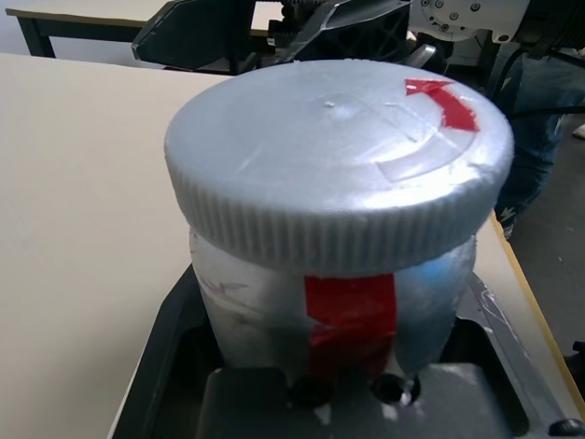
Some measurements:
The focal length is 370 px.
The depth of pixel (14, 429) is 0.166 meters.
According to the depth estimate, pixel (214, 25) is 0.188 meters from the camera.
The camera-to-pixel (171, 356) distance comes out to 0.072 meters.
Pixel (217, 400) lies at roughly 0.061 meters from the camera.
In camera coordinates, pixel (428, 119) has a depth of 0.066 meters.
